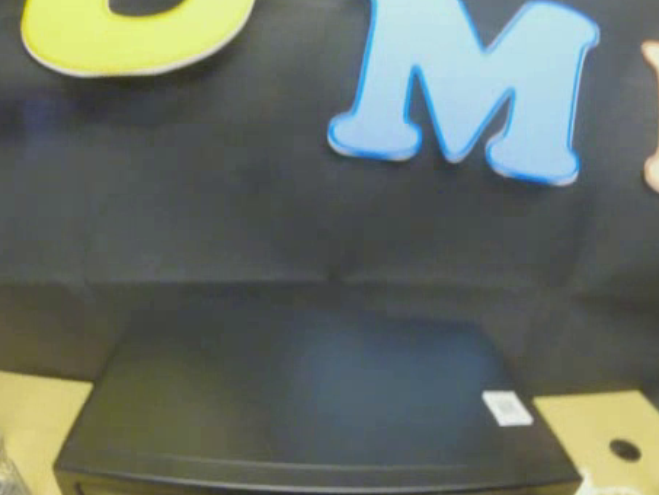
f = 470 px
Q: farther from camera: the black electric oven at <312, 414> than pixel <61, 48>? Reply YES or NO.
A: NO
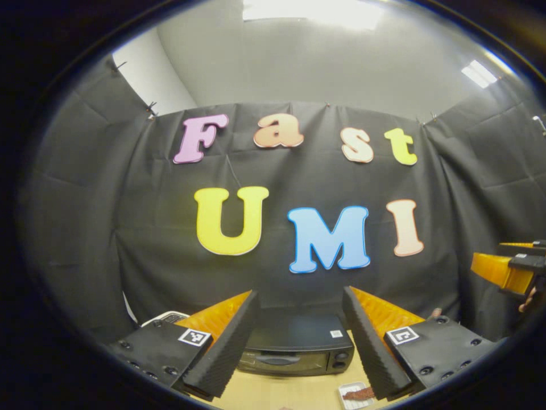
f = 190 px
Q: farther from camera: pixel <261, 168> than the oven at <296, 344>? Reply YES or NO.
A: YES
